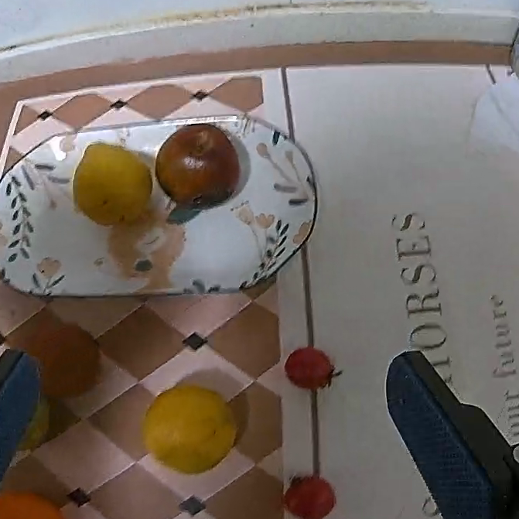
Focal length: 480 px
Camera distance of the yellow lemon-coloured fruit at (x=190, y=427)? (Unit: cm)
26cm
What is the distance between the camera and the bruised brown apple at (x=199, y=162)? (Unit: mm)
343mm
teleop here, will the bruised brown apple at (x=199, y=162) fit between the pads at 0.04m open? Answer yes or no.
no
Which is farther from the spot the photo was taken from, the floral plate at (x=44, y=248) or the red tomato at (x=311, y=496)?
the floral plate
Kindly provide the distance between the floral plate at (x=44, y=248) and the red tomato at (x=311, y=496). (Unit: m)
0.28m
